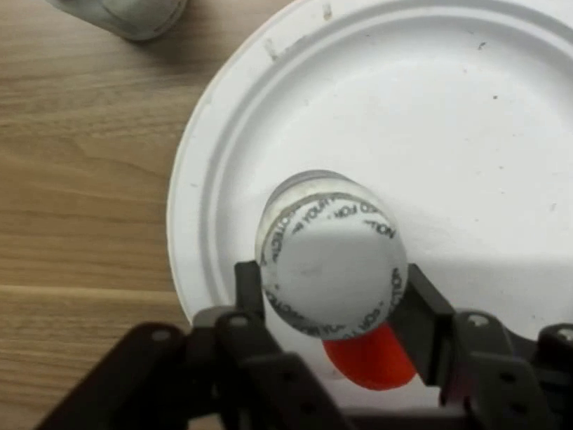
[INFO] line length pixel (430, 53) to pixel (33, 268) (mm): 213
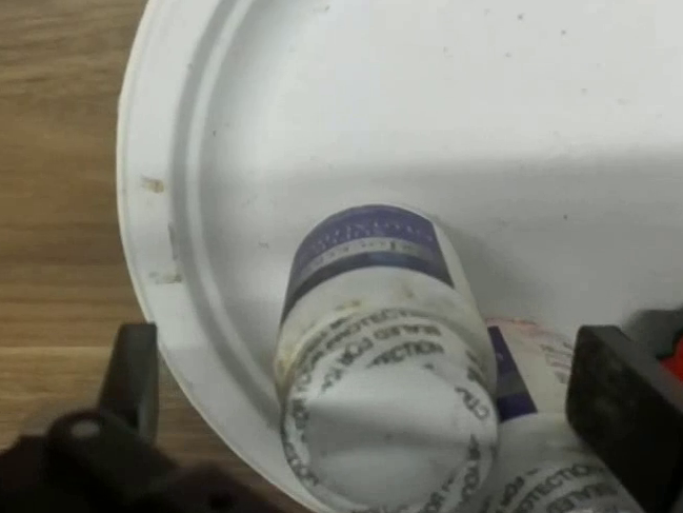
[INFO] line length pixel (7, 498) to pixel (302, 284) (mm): 85
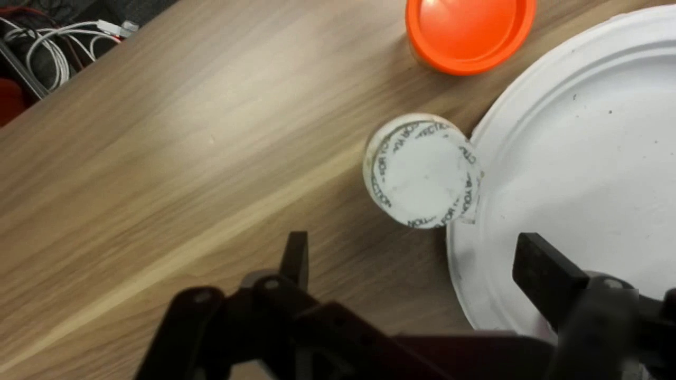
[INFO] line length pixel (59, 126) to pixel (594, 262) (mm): 327
